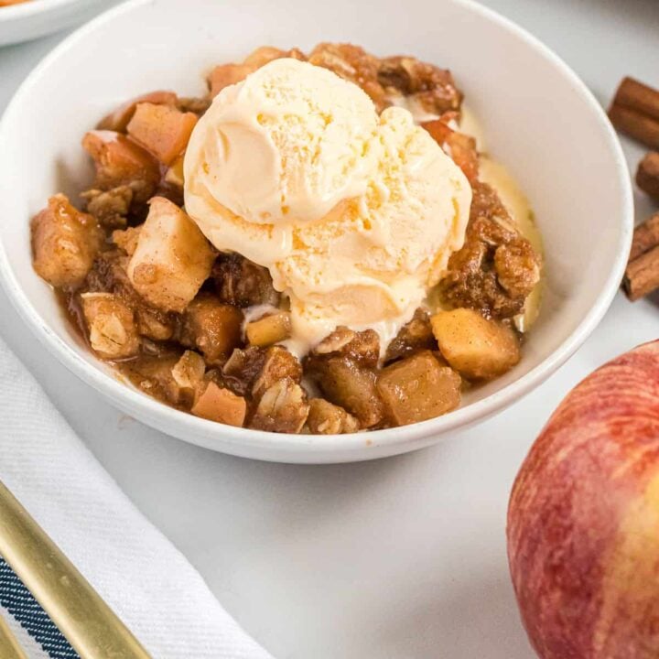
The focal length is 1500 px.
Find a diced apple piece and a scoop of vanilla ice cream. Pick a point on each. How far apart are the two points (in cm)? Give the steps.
Diced apple piece: pixel (169, 257), depth ~ 35.1 cm
Scoop of vanilla ice cream: pixel (327, 196), depth ~ 34.1 cm
Gap across the image ~ 3.9 cm
Depth gap = 35.1 - 34.1 = 1.0 cm
Total distance = sqrt(gap across the image**2 + depth gap**2) = sqrt(3.9**2 + 1.0**2) = 4.0 cm
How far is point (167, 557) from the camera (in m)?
0.336
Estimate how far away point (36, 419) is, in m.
0.356
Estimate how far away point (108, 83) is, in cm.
40.2
